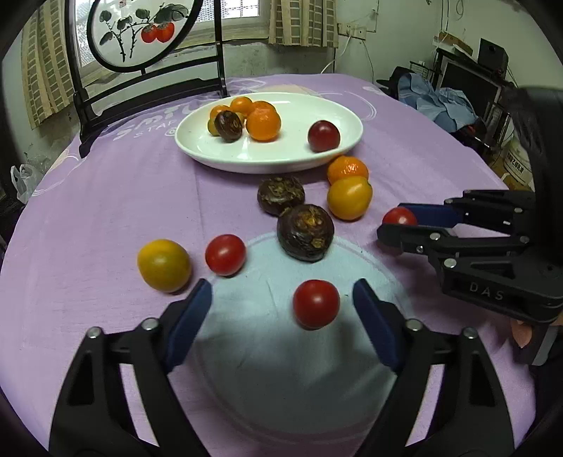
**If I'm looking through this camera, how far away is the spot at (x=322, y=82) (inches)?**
Approximately 18.4 in

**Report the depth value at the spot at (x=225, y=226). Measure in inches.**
Approximately 7.2 in

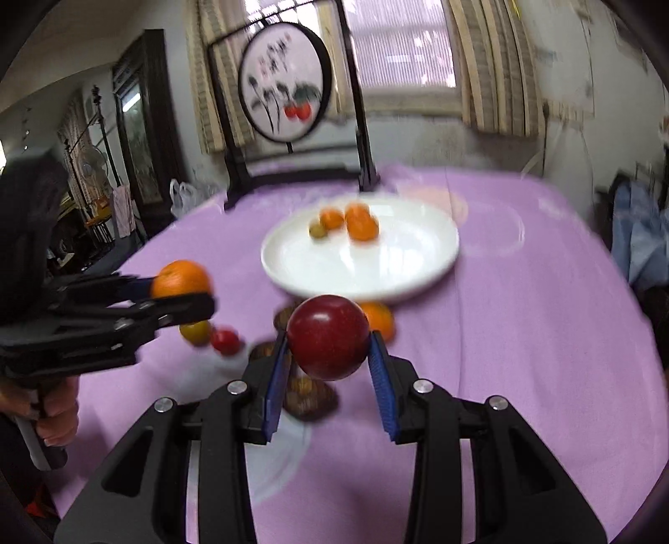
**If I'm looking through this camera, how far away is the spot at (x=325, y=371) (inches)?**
Approximately 4.1 in

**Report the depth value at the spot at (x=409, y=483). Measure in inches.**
Approximately 4.9 in

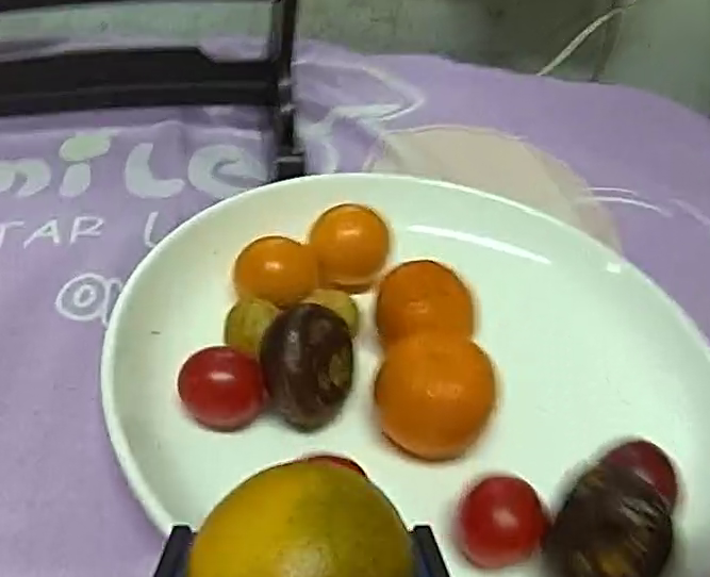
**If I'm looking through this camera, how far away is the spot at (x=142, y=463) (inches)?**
Approximately 7.3 in

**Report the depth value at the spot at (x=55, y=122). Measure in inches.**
Approximately 15.5 in

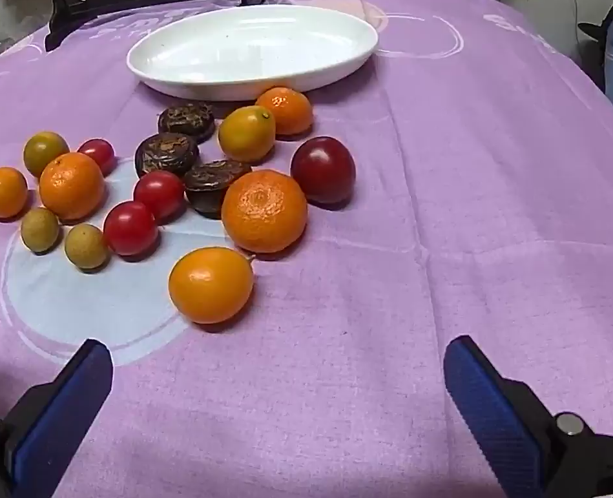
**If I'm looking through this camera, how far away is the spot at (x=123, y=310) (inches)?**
Approximately 7.4 in

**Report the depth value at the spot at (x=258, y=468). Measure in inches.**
Approximately 5.5 in

